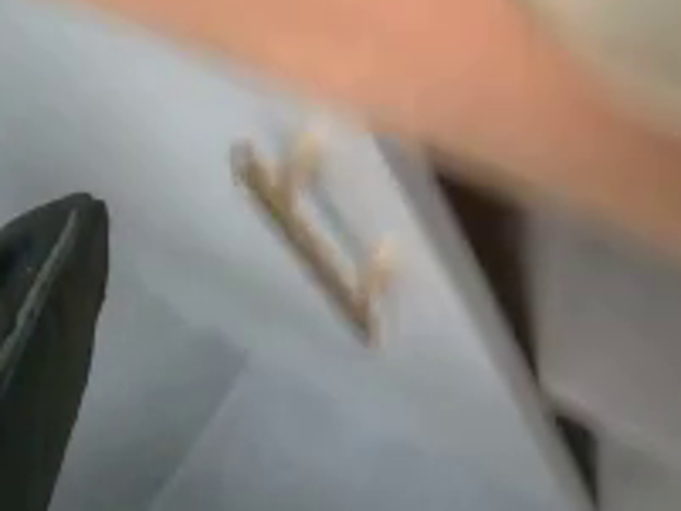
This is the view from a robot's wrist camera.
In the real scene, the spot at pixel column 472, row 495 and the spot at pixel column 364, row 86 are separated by 80.3 cm, point to point.
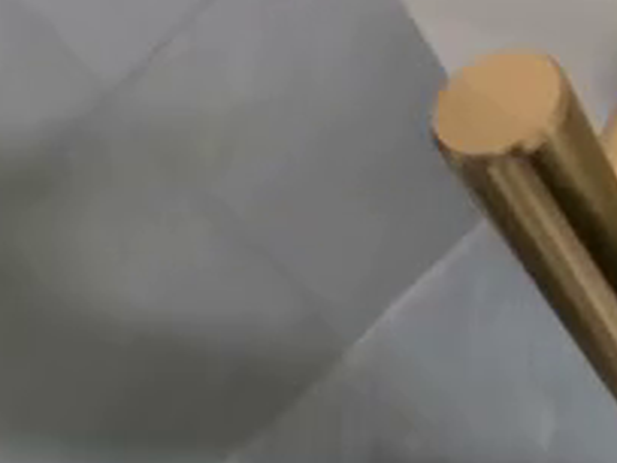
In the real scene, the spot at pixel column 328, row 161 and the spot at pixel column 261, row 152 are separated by 5.7 cm, point to point.
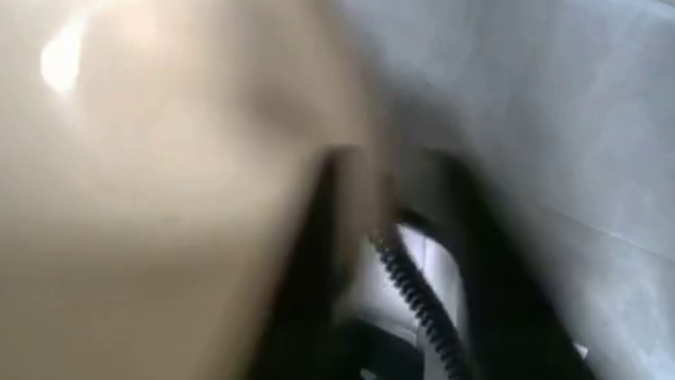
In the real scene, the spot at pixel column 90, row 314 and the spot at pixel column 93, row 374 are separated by 1.7 cm, point to point.
